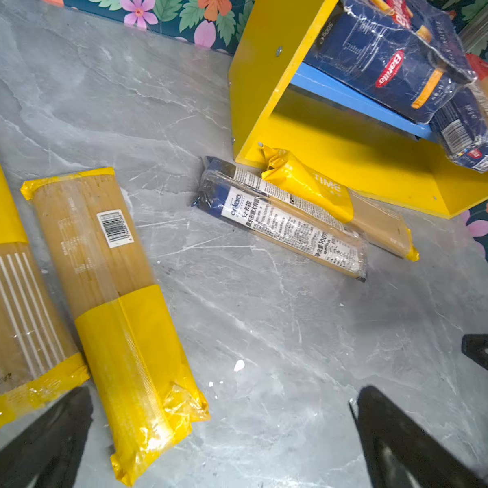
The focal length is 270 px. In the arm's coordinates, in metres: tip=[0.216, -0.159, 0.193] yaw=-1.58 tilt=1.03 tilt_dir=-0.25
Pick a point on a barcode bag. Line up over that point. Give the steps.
Barcode bag: at (123, 312)
Spot straight below the gripper: (152, 410)
Offset right in the image ≈ -0.034 m
Offset up in the image ≈ 0.071 m
Image right, in the arm's axes = (cos(yaw), sin(yaw)) = (cos(-1.58), sin(-1.58)) = (-0.009, -1.000)
Image up, in the arm's axes = (-sin(yaw), cos(yaw)) = (1.000, -0.009)
Move = offset right * image right + offset up * image up = -0.034 * (-0.009, -1.000) + 0.071 * (1.000, -0.009) = (0.071, 0.033) m
New position = tip + move = (0.216, -0.159) + (0.071, 0.033) = (0.287, -0.126) m
Length of the move = sqrt(0.071^2 + 0.033^2) = 0.078 m
Lined up before the move (within 0.02 m)? 0.078 >= 0.02, so no
